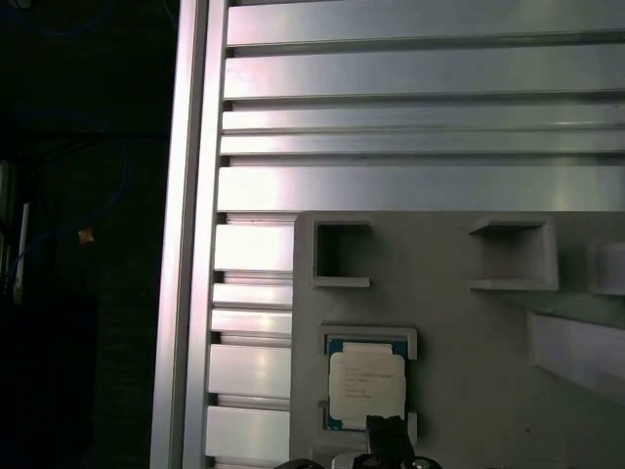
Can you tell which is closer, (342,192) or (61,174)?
(342,192)

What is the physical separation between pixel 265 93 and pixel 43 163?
1179 mm

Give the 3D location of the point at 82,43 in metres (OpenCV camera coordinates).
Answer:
(-0.714, -0.607, 1.186)

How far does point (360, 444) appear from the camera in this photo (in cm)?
23.0

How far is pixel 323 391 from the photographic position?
23.6 centimetres

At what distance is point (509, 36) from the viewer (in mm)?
248

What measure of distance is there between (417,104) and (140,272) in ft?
3.338

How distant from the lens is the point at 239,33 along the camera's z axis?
27.1cm

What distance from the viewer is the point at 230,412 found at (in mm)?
248

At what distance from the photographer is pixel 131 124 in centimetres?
113.1

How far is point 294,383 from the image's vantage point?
0.239 metres

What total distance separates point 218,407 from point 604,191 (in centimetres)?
27.7

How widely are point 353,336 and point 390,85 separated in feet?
0.535

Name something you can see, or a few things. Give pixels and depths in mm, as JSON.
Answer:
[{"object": "cpu", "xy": [363, 383], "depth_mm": 220}]

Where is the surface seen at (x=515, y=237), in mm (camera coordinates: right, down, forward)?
(119, -1, 226)

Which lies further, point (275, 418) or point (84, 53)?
point (84, 53)

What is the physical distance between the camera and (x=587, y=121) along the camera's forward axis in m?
0.238

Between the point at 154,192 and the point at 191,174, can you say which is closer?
the point at 191,174
